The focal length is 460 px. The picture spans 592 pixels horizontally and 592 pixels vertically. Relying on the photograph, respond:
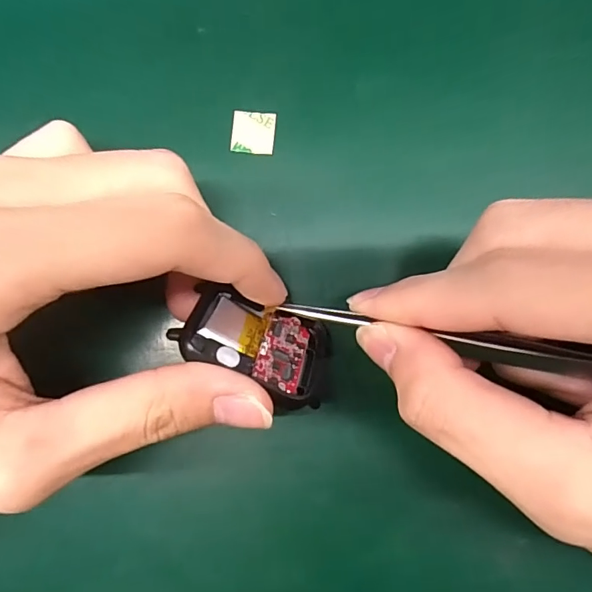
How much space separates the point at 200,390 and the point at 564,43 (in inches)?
8.07

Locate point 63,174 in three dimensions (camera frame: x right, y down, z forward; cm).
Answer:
(-5.9, -3.1, 11.8)

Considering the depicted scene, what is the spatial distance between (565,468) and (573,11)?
0.188m

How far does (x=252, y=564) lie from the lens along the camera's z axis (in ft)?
0.520

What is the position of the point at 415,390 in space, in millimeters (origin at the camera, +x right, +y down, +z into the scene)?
(31, 24, 120)

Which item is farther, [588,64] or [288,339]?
[588,64]

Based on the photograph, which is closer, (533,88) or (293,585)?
(293,585)

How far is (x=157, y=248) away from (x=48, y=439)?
54 mm

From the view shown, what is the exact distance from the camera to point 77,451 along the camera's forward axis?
11.5 centimetres

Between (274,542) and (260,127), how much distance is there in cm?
14.7

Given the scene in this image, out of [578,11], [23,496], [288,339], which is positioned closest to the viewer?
[23,496]

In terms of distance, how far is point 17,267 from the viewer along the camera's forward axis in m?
0.098

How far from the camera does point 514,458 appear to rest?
108 mm

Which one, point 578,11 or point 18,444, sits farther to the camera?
point 578,11

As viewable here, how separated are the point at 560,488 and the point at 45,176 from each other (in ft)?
0.466

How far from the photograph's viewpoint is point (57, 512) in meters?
0.161

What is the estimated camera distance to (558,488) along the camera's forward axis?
0.337 ft

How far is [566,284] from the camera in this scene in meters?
0.100

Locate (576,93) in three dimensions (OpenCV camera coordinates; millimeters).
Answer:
(119, -86, 197)

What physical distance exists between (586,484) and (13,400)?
135 mm

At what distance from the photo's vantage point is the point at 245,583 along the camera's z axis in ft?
0.518

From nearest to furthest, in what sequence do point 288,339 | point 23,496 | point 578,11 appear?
point 23,496, point 288,339, point 578,11

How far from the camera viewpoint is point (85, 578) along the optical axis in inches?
6.39
